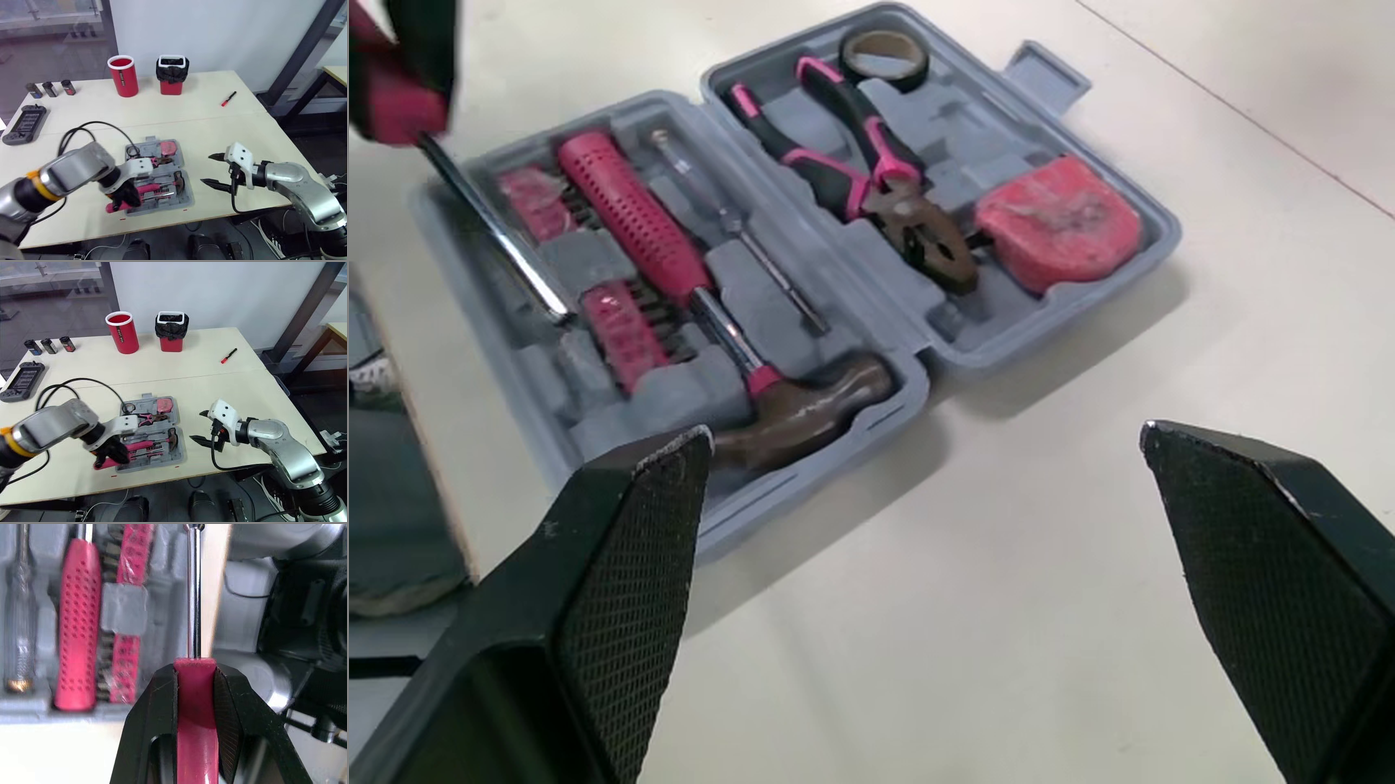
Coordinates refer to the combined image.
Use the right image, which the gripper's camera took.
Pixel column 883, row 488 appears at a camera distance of 217 millimetres.
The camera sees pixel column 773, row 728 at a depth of 181 millimetres.
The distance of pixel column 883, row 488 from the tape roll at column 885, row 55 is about 229 millimetres.
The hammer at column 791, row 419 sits 211 millimetres from the camera.
